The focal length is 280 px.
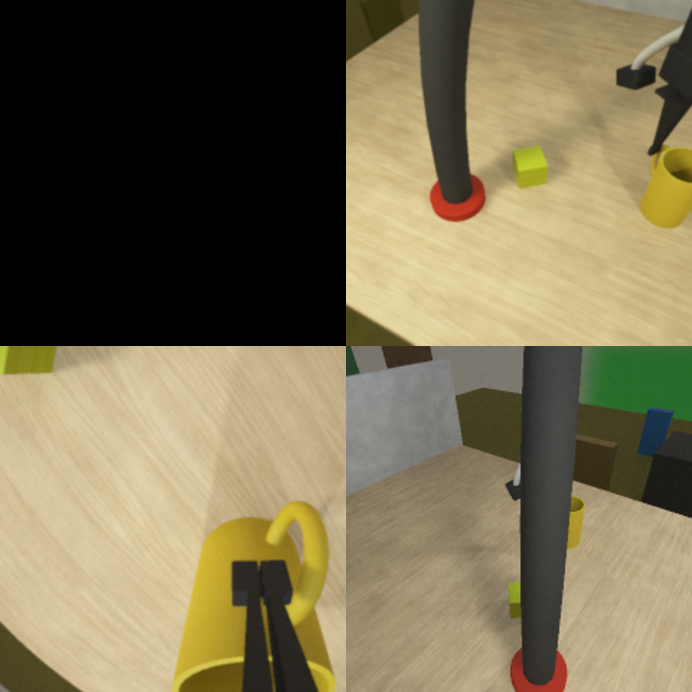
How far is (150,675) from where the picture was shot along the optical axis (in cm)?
29.6

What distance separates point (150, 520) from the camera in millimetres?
199

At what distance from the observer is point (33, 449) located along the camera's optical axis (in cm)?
19.7

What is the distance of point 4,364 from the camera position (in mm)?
123

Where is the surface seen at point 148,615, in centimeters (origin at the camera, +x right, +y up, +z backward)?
(-2.4, -8.6, -24.5)

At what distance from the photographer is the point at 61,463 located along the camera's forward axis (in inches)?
7.71

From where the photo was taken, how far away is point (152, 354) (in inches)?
5.87

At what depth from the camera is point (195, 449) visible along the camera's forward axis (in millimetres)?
169

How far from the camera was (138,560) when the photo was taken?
8.59 inches

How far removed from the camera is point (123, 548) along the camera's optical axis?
0.709 ft
